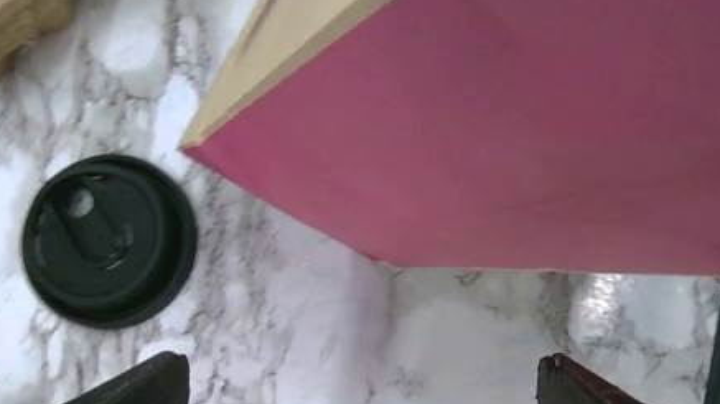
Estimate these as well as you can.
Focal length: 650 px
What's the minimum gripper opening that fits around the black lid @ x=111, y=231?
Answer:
8.4 cm.
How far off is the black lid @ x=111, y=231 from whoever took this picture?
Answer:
31.7 cm.
